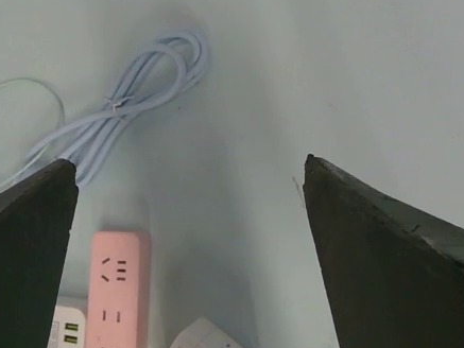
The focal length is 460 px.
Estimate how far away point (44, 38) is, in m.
0.466
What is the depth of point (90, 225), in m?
0.410
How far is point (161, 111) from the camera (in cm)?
41.0
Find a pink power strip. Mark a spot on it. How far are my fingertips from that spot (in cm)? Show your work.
Where the fingertips would meet: pixel (188, 166), depth ≈ 14.9 cm
Pink power strip: pixel (119, 250), depth ≈ 36.8 cm
Ahead = object depth - fingertip depth = 36.8 - 14.9 = 21.9 cm
Right of the fingertips ≈ -5.6 cm
Down from the fingertips ≈ 9.3 cm
Straight-line distance = √(ahead² + right² + down²) = √(21.9² + (-5.6)² + 9.3²) = 24.4 cm
